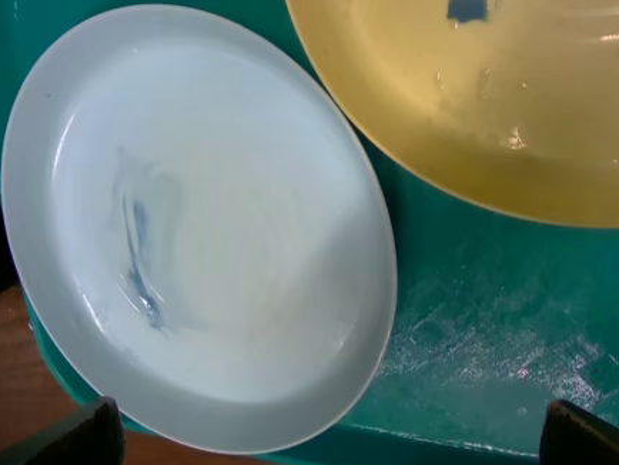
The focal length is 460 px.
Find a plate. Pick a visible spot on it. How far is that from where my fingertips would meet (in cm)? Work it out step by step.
Where the fingertips would meet: pixel (328, 425), depth ≈ 9.5 cm
Plate: pixel (198, 226), depth ≈ 20.0 cm
Forward = object depth − fingertip depth = 20.0 − 9.5 = 10.5 cm
Right of the fingertips ≈ -5.6 cm
Down from the fingertips ≈ -4.7 cm
Distance = √(forward² + right² + down²) = √(10.5² + (-5.6)² + (-4.7)²) = 12.8 cm
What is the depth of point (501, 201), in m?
0.138
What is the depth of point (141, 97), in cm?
19.1
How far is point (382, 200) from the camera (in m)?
0.163
